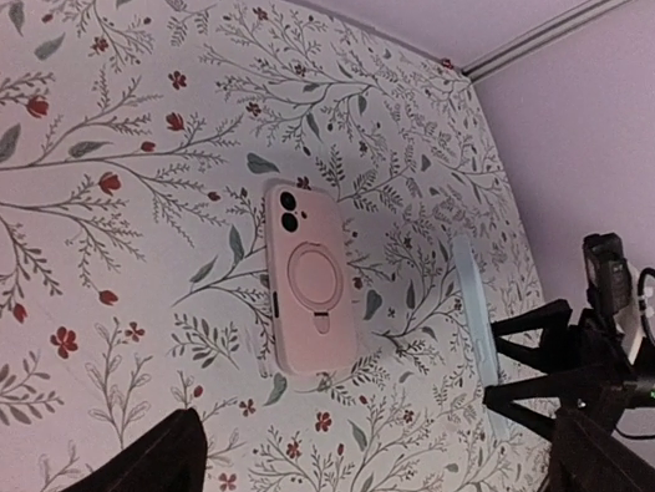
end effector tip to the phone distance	24.3 cm
